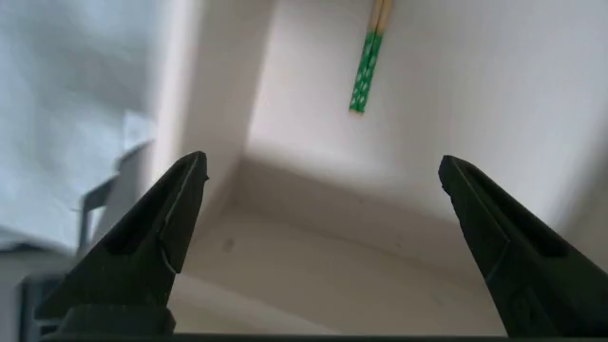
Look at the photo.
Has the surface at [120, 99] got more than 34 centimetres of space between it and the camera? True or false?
True.

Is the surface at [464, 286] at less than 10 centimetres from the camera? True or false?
False.

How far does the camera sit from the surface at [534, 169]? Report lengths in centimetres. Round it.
27 centimetres.

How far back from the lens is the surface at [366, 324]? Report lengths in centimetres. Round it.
22 centimetres.

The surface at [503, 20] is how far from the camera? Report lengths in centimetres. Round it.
24 centimetres.

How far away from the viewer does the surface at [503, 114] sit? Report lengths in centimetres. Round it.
26 centimetres.

